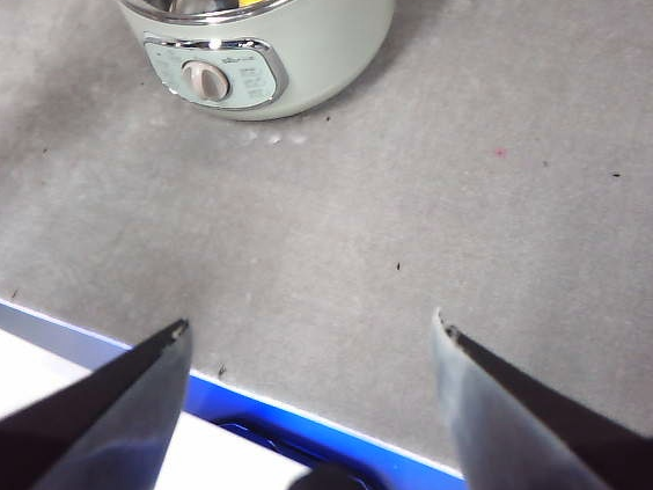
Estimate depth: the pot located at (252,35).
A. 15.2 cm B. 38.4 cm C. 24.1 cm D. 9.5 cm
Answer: B
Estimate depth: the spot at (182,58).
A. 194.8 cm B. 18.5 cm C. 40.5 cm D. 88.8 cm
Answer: C
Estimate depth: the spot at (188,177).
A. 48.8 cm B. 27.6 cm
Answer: A
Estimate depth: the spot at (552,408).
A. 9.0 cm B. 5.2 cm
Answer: A
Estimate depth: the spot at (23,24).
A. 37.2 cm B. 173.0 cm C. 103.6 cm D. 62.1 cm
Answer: D
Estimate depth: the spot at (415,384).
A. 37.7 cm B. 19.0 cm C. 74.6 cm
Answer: A
